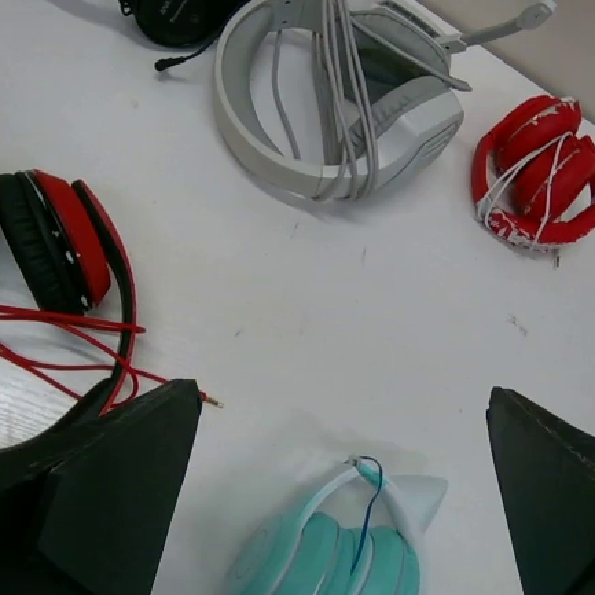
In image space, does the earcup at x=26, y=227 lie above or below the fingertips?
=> above
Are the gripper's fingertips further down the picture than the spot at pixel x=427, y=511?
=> no
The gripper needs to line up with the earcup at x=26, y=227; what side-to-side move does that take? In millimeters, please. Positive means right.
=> -178
